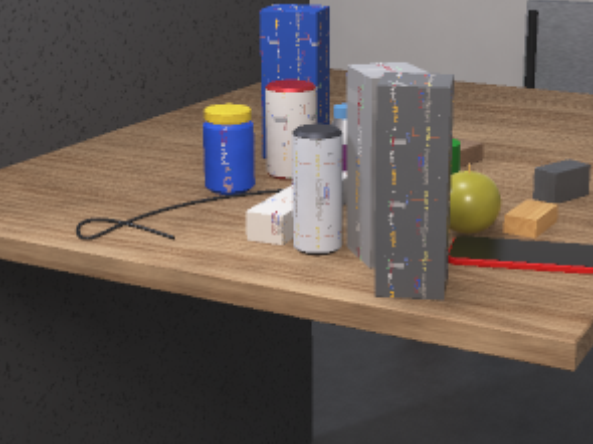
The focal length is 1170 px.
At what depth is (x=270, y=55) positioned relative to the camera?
62.90 inches

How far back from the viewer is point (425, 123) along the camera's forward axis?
3.539 ft

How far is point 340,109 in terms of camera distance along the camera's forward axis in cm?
145.3

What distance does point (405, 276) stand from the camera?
1.128 meters

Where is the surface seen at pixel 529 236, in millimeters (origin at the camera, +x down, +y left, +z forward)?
(16, -263, 1307)

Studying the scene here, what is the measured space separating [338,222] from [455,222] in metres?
0.138

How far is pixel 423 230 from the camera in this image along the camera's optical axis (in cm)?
111.0

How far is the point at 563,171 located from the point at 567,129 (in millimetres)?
403

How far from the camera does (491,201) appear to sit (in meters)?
1.291

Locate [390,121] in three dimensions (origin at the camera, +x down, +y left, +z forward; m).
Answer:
(-0.093, -0.088, 1.084)

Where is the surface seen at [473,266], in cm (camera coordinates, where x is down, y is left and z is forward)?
(4.6, -18.6, 121.9)

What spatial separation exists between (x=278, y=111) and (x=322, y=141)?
30.6 cm

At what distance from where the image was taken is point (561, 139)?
1.740 m

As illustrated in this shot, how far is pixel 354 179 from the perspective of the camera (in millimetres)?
1233

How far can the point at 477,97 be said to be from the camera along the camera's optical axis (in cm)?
203.5
